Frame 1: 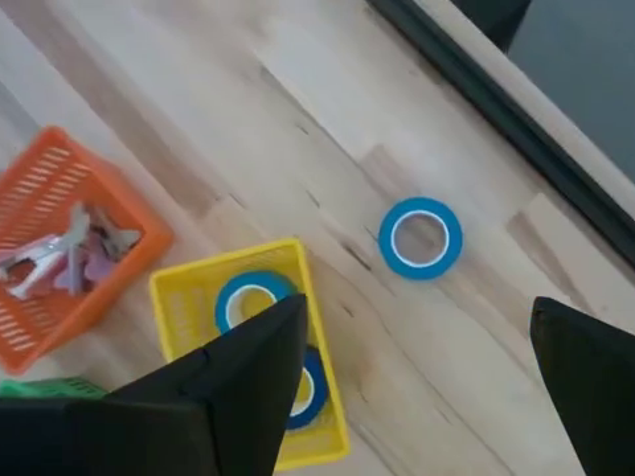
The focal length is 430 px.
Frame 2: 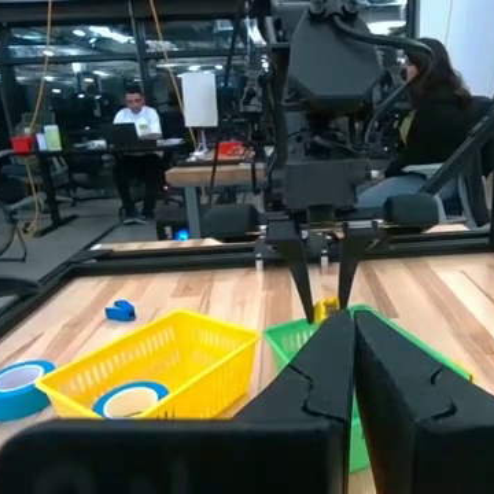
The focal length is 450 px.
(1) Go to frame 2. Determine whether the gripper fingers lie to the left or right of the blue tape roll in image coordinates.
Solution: right
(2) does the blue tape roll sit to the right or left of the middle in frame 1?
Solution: right
